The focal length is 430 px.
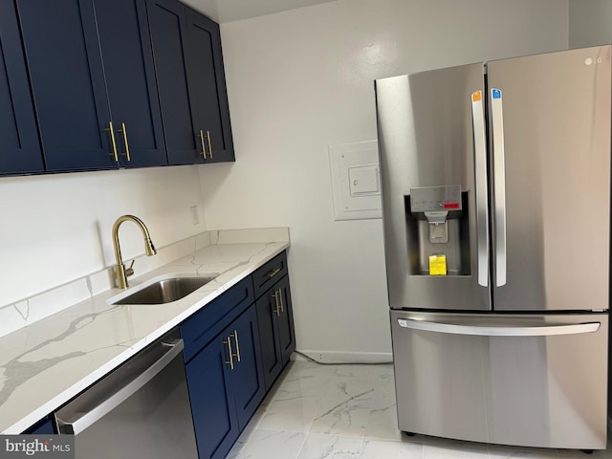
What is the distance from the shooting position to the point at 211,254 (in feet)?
8.64

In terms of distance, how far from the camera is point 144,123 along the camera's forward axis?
74.7 inches

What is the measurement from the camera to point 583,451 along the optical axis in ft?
6.23

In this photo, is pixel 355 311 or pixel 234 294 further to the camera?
pixel 355 311

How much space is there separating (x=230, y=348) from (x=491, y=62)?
64.4 inches

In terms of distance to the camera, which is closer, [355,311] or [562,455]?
[562,455]

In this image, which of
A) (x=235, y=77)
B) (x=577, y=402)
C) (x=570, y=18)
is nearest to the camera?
(x=577, y=402)

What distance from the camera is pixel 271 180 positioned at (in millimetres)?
2795

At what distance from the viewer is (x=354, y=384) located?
2619 mm

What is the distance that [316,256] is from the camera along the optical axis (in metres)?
2.81

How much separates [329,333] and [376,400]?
58 cm

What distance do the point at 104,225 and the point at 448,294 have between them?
5.36 ft

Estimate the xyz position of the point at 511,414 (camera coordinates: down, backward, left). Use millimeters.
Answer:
(803, -1864, -890)

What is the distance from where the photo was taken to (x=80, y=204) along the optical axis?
1953 millimetres

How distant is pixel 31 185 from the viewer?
1717 millimetres

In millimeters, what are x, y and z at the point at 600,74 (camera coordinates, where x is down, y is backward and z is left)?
(-560, -1547, -1059)

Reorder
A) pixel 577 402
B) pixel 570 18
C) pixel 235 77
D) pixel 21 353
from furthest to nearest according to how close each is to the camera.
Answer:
1. pixel 235 77
2. pixel 570 18
3. pixel 577 402
4. pixel 21 353

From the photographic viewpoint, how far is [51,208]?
5.92 feet

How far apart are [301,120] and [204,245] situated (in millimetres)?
1052

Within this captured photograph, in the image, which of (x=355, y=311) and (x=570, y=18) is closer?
(x=570, y=18)

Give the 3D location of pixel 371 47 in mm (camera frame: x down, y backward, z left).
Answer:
(-1060, -2500, -381)

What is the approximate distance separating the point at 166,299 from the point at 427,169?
1.44 m

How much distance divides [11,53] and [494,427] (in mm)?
2305
